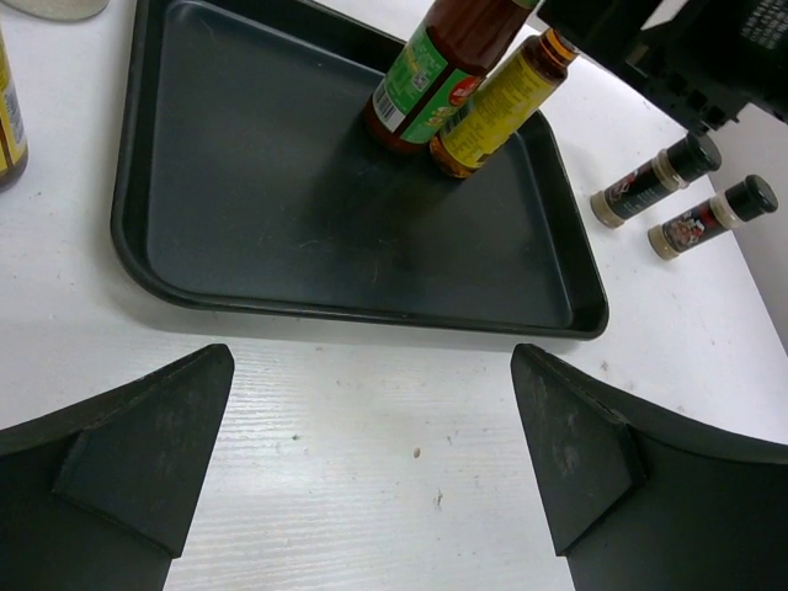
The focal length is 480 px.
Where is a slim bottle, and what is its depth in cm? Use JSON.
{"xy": [463, 37], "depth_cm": 27.2}
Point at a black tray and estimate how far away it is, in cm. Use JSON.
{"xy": [261, 203], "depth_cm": 27.5}
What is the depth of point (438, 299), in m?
0.316
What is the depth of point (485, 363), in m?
0.319
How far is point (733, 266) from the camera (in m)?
0.609
